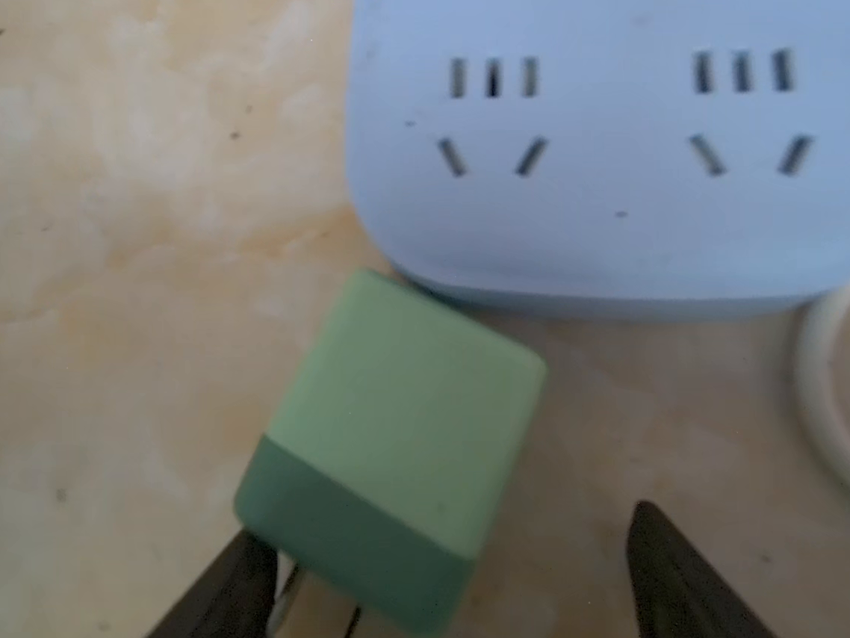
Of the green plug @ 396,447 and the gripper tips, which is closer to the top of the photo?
the green plug @ 396,447
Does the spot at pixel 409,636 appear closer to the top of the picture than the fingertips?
no
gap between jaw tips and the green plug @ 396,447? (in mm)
25
